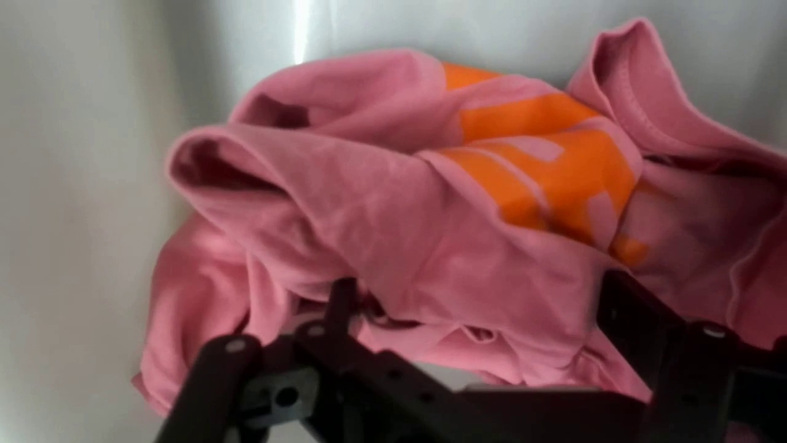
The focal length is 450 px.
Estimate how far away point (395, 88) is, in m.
0.144
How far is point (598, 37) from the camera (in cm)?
12.6
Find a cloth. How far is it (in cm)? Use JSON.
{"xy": [449, 182], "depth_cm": 13.0}
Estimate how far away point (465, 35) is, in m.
0.151
